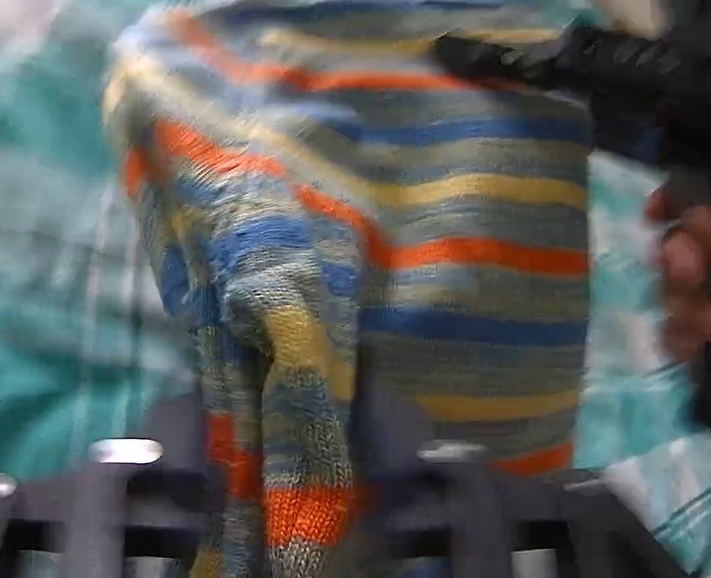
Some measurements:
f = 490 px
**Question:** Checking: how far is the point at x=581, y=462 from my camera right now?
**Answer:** 0.333 m

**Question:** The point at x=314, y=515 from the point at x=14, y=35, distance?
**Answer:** 0.326 m

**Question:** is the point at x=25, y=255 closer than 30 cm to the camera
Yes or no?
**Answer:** yes

